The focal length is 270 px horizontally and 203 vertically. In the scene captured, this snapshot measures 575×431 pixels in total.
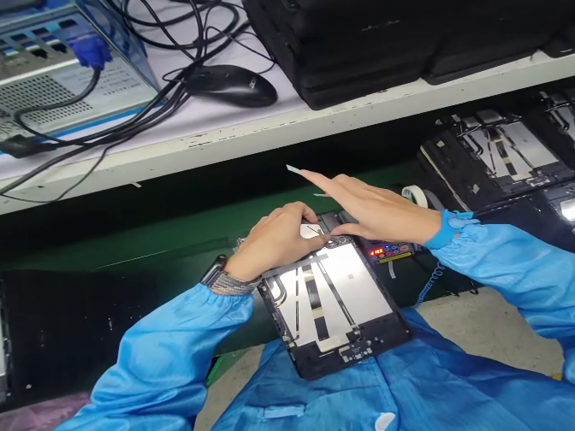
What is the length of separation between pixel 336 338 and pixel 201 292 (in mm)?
178

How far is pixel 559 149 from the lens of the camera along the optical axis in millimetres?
448

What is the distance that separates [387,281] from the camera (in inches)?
25.20

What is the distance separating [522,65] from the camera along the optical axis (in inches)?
12.71

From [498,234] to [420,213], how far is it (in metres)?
0.087

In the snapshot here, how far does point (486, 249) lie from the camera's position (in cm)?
25.4

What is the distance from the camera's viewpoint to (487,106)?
1.662 ft

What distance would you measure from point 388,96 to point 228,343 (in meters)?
0.800

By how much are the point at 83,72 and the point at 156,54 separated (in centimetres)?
14.9

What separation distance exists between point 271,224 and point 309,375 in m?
0.237

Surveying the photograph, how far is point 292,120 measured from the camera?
0.354 metres

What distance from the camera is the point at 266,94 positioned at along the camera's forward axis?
36.6cm

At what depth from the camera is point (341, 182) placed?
313mm

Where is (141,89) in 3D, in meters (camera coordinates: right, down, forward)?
(-0.188, -0.218, 0.395)

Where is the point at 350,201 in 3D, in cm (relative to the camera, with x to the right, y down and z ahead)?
(7.2, -2.1, 29.9)

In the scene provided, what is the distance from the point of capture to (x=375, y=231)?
29.6cm

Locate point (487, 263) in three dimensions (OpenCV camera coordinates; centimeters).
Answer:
(21.4, 6.8, 25.9)
